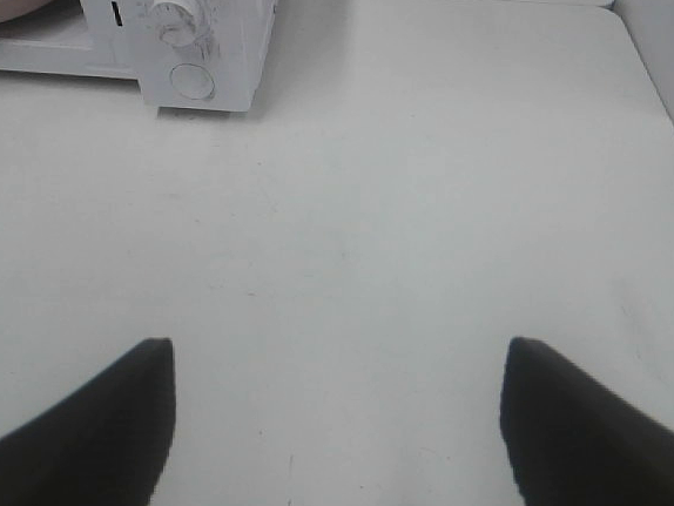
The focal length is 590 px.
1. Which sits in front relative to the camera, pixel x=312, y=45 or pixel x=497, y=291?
Pixel x=497, y=291
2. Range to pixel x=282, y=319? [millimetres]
406 mm
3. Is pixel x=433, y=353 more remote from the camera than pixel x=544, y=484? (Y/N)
Y
